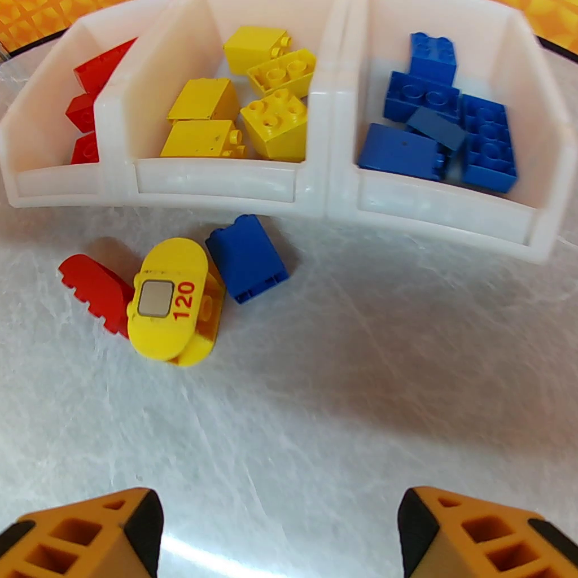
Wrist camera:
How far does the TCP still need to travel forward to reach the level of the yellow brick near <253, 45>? 22 centimetres in the pointing direction.
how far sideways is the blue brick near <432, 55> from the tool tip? Looks like 10 centimetres to the right.
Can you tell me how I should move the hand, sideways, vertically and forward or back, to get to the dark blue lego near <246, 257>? 1 centimetre to the left, 2 centimetres up and 13 centimetres forward to get there.
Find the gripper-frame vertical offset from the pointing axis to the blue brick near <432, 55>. Estimate: 15 centimetres up.
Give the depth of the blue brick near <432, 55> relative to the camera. Estimated at 18 centimetres.
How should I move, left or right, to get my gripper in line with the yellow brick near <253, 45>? Should be left.
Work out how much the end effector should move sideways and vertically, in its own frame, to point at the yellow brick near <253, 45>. To center the yellow brick near <253, 45> on the tool axis, the gripper moves 1 centimetre to the left and 15 centimetres up.
